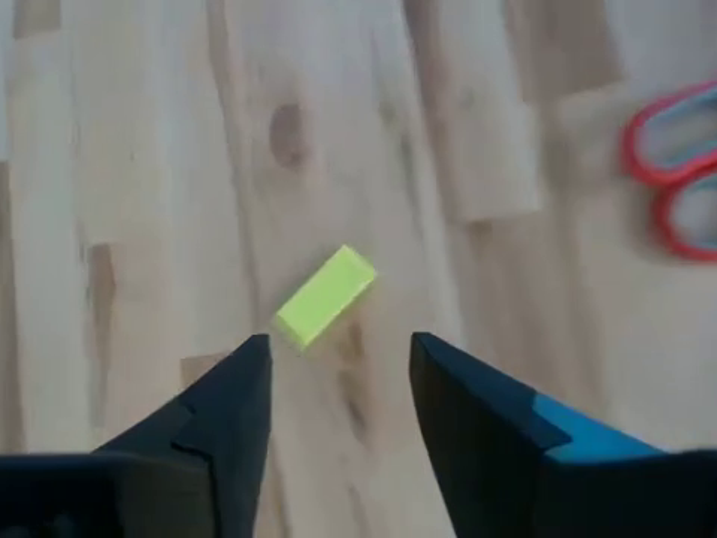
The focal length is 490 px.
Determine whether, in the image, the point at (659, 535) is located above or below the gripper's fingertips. below
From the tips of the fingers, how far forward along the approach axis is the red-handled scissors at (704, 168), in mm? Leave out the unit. 109
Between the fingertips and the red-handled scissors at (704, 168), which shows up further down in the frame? the fingertips
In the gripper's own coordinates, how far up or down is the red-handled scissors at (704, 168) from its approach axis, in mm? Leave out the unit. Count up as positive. 26
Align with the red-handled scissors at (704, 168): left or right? right
